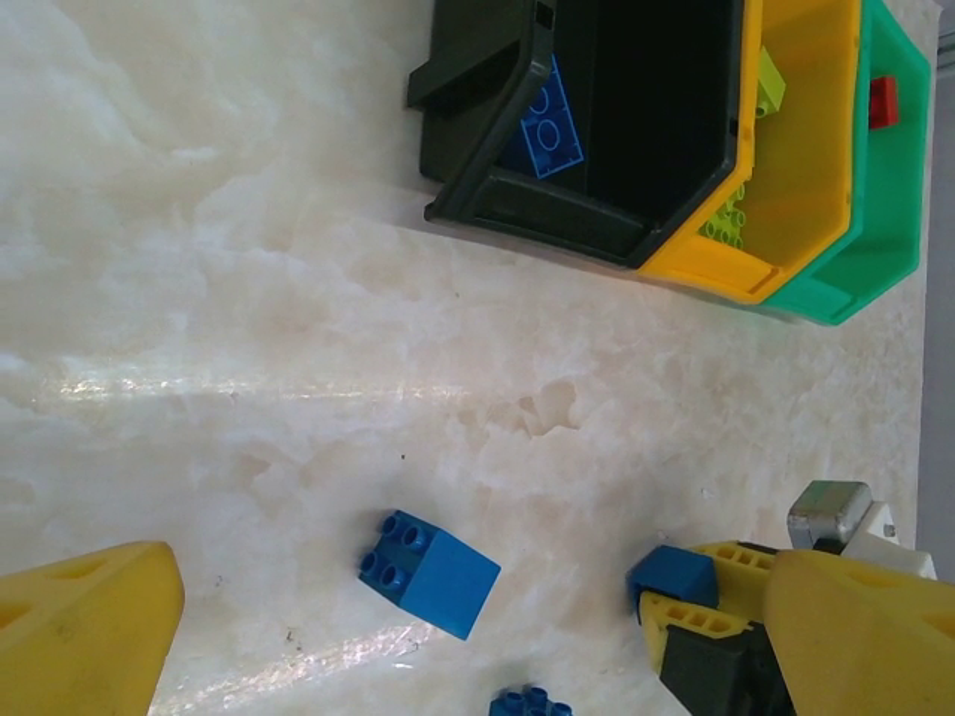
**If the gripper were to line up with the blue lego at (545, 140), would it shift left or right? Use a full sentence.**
Horizontally, the blue lego at (545, 140) is offset from the gripper to the right.

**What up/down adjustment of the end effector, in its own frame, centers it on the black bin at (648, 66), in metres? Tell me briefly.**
The gripper should go 0.077 m up.

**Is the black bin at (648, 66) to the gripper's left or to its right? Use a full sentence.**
With respect to the fingers, the black bin at (648, 66) is located on the right.

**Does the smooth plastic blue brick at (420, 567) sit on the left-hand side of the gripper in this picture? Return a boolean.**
True

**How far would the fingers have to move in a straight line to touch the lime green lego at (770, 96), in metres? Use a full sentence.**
From the fingertips, the distance to the lime green lego at (770, 96) comes to 0.336 m.

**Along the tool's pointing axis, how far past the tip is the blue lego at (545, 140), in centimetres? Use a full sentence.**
Only counting the approach direction, the blue lego at (545, 140) is forward of the fingertip plane by 19.8 cm.

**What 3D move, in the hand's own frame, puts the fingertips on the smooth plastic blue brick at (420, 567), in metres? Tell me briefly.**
Shift 0.019 m left, 0.090 m down and 0.091 m forward.

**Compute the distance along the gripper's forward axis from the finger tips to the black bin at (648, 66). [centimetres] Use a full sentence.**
The approach depth from the fingertips to the black bin at (648, 66) is about 24.5 cm.

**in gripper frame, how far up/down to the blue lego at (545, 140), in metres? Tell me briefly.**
Go 0.047 m up.

